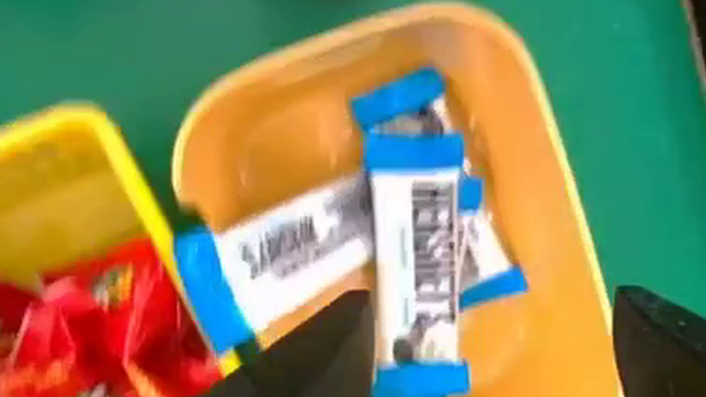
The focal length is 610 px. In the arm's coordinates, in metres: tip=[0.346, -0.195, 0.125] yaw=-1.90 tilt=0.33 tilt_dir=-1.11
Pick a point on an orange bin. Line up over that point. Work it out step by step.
Orange bin: at (563, 317)
Where the gripper would land: (403, 248)
Gap right in the picture ≈ 0.061 m
Gap up in the picture ≈ -0.030 m
Picture right, in the arm's axes = (cos(yaw), sin(yaw)) = (cos(-1.90), sin(-1.90)) = (-0.323, -0.946)
Picture up, in the arm's axes = (-sin(yaw), cos(yaw)) = (0.946, -0.323)
Move = gap right · picture right + gap up · picture up = 0.061 · (-0.323, -0.946) + (-0.030) · (0.946, -0.323) = (-0.048, -0.048) m
Goal = tip + move = (0.346, -0.195) + (-0.048, -0.048) = (0.298, -0.243) m
Distance to move = √((-0.048)² + (-0.048)²) = 0.068 m
Lined up already (within 0.02 m)? 0.068 ≥ 0.02, so no
